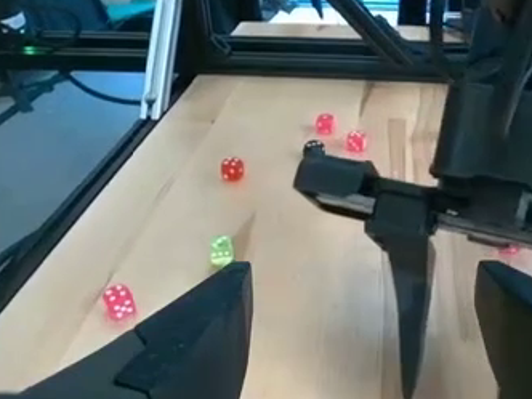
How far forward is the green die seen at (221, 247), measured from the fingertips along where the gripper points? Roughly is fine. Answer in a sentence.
To be level with the green die seen at (221, 247), the gripper must still advance 0.20 m.
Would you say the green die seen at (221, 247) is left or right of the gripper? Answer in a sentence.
Compared with the jaws, the green die seen at (221, 247) is off to the left.
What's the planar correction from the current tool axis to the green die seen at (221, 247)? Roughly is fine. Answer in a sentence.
The alignment correction needed for the green die seen at (221, 247) in gripper coordinates is 0.07 m left and 0.09 m down.
